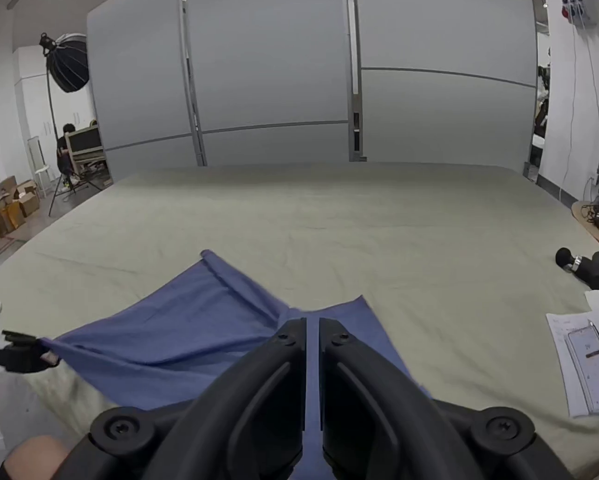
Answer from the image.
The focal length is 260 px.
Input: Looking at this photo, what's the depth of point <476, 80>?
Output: 43.1 in
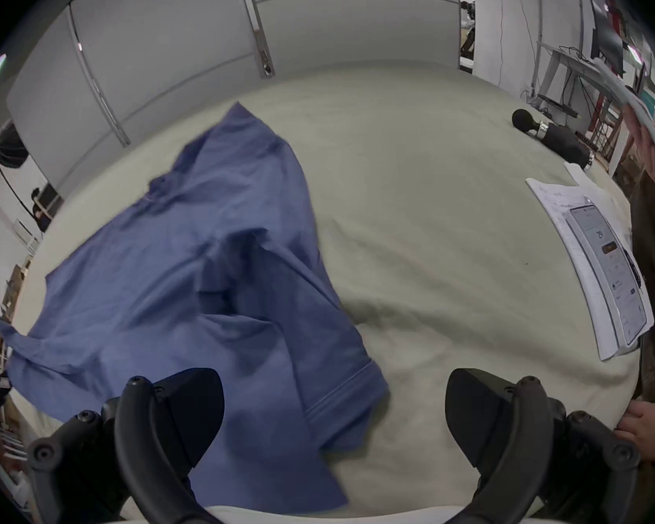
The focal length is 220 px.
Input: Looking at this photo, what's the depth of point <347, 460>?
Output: 3.8 in
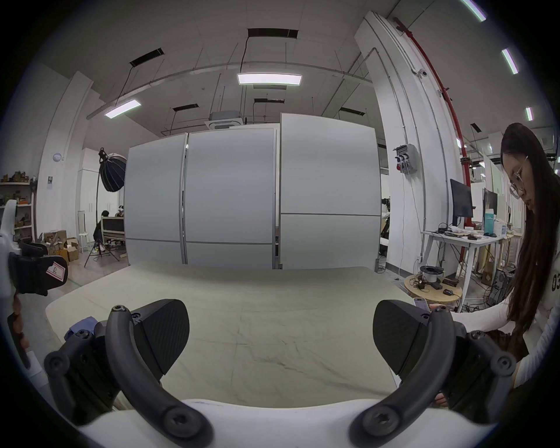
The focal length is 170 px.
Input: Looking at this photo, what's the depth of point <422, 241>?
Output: 63.9 in
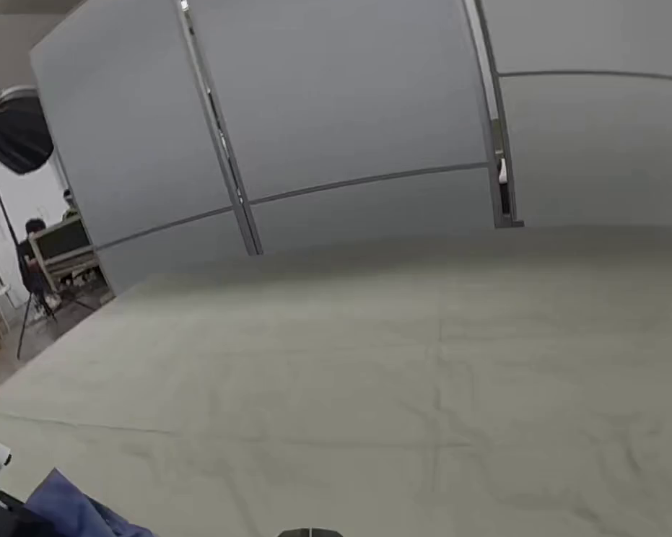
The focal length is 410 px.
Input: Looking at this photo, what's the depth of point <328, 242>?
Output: 65.0 in
